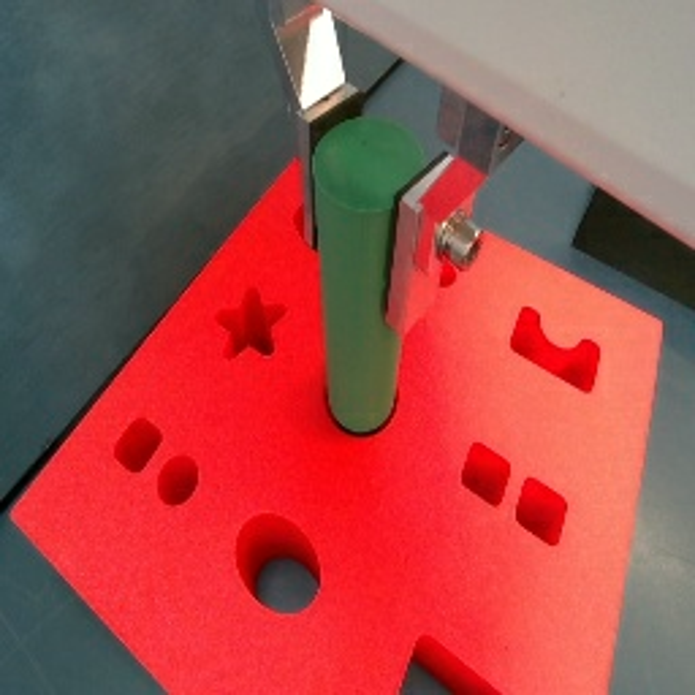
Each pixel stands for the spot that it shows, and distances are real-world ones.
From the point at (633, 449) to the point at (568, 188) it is 21.2 centimeters.
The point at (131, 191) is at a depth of 27.1 centimeters.
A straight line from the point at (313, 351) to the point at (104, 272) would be 14.4 centimeters long.
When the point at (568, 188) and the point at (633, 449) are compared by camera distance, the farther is the point at (568, 188).
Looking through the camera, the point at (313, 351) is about 21.5 centimeters away.
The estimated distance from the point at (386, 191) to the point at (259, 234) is 14.8 centimeters.
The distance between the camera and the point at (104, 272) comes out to 26.0 centimeters.
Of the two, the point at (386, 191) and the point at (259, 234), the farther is the point at (259, 234).
